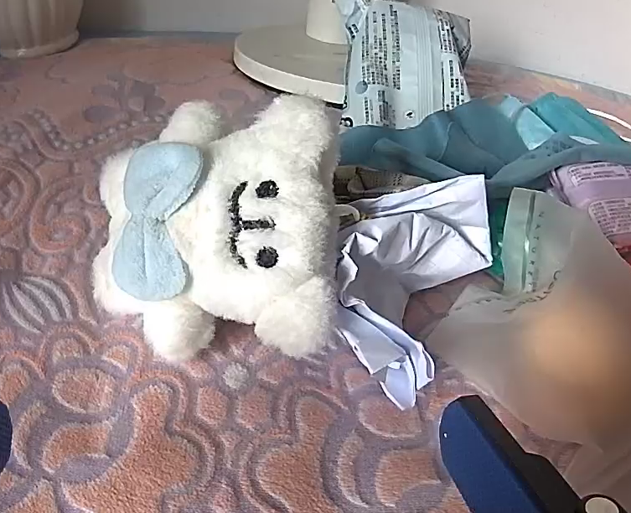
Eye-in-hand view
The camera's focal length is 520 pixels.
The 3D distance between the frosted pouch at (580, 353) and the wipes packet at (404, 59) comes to 18cm.
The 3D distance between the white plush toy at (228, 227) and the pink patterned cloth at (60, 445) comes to 8cm.
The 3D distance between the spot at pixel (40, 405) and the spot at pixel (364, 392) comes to 10cm.
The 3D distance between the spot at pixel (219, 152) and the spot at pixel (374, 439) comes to 10cm.
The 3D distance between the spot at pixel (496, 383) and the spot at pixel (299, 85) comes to 20cm.
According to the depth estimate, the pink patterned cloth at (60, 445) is 13cm from the camera.
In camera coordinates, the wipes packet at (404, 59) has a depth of 26cm.
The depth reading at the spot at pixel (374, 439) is 15cm.
